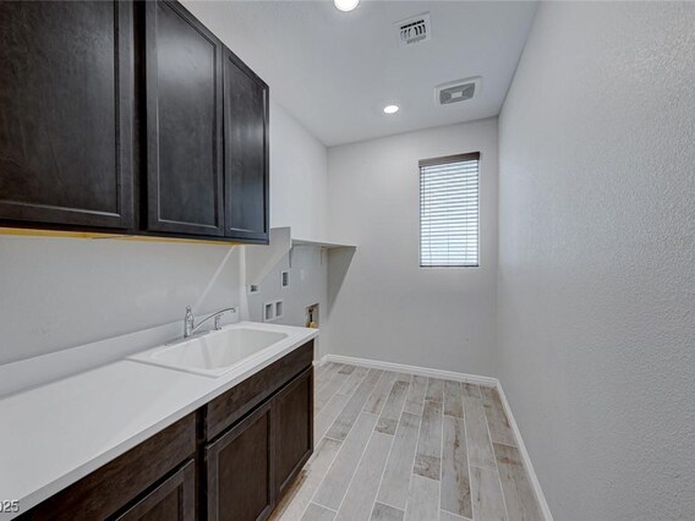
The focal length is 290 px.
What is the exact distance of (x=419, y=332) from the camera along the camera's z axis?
310 cm

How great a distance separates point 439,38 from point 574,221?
4.52 feet

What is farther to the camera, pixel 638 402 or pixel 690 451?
pixel 638 402

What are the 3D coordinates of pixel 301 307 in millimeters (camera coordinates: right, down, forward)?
(-472, 482, 2890)

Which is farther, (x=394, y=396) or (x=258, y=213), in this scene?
(x=394, y=396)

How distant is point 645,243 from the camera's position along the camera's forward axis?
2.45ft

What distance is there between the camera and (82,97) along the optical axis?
88cm

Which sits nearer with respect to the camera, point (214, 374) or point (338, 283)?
point (214, 374)

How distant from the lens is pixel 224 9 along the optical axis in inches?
59.6

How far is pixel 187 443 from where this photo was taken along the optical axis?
2.98 feet

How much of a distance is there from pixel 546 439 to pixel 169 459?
1.67 meters

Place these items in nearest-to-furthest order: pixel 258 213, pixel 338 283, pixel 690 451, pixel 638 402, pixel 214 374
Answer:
pixel 690 451, pixel 638 402, pixel 214 374, pixel 258 213, pixel 338 283

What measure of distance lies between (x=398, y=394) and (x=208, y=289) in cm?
196

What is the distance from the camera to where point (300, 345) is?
1544 millimetres

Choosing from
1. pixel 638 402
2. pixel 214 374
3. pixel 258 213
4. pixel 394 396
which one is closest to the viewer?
pixel 638 402

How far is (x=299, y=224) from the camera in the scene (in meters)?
2.81

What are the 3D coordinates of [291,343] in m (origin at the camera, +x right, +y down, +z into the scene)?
(-0.29, 0.43, 1.46)

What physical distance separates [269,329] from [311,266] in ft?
4.56

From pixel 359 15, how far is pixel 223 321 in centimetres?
197

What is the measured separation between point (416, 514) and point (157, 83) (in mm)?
2297

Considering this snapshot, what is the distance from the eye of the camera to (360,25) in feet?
5.36

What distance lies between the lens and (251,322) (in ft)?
6.68

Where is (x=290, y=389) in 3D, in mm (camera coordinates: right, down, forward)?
(-298, 672, 1473)
